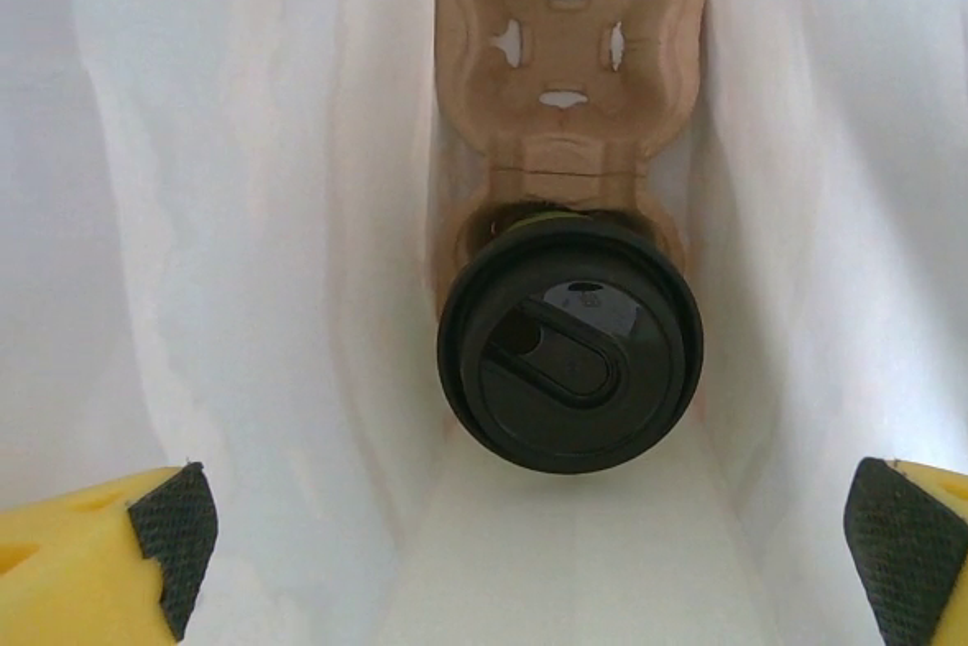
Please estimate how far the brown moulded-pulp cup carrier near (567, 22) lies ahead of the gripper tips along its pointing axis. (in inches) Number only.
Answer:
9.6
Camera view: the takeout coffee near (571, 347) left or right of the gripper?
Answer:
right
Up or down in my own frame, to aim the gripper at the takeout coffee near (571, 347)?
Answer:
down
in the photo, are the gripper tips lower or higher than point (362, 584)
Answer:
higher
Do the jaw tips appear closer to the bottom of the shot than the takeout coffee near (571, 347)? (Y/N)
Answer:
Y
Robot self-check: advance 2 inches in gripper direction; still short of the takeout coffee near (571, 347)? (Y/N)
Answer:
Y
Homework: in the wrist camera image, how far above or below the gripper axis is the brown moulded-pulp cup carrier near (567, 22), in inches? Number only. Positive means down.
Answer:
-1.5
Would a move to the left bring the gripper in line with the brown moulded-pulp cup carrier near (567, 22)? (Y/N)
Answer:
N
